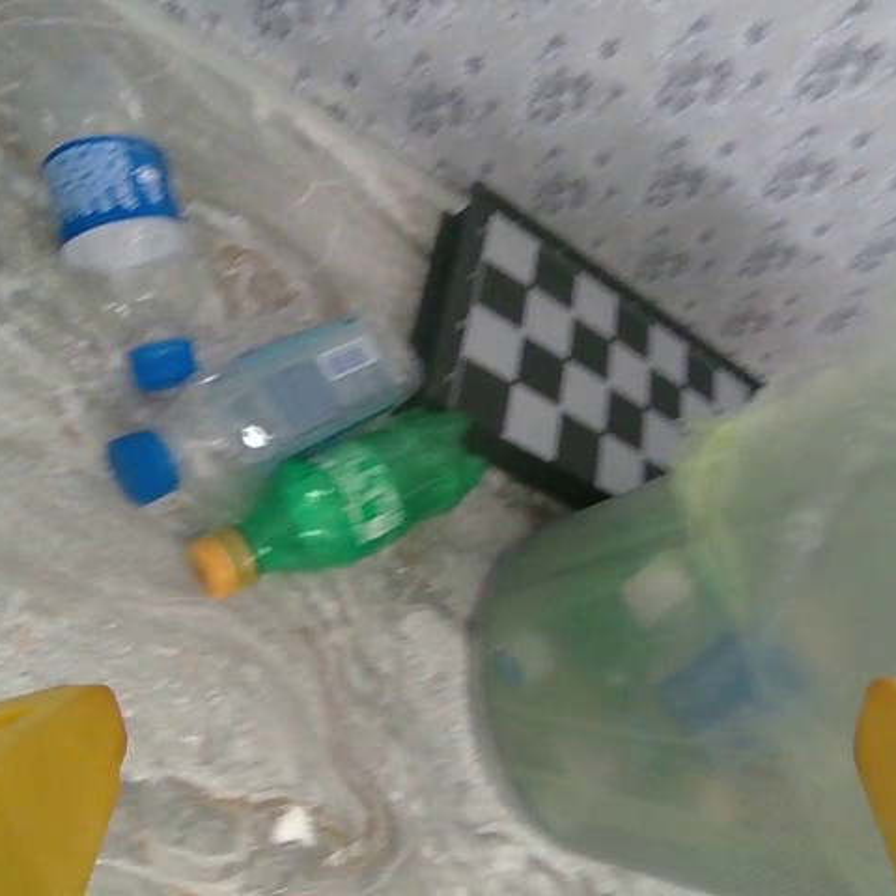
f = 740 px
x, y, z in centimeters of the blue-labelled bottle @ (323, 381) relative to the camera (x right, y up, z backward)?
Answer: (-7.6, 3.4, -36.5)
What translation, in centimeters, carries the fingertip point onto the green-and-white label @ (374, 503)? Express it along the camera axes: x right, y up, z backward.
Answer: (-5.1, 0.9, -26.5)
